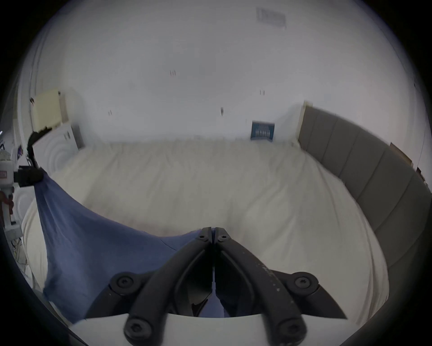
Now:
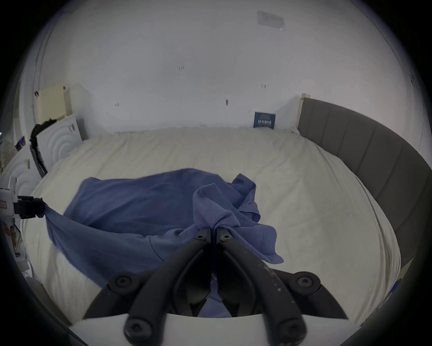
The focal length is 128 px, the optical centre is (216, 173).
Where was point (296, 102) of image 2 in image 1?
[297, 110]
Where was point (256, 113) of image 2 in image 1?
[254, 123]
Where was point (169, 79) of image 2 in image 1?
[161, 87]
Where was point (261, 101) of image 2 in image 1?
[259, 110]
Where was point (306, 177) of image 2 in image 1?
[300, 207]
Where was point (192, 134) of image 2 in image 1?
[184, 148]
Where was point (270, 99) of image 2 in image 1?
[269, 108]
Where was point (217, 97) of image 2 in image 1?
[212, 106]
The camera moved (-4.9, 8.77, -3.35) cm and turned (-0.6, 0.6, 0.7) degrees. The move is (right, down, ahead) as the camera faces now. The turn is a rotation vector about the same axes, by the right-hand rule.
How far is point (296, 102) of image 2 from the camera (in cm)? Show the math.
In image 1: (297, 110)
Lens distortion: too large to triangulate
Depth by eye ≈ 80.9 cm
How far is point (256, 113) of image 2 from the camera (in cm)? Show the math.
In image 1: (254, 123)
Lens distortion: too large to triangulate
Depth by eye ≈ 89.8 cm
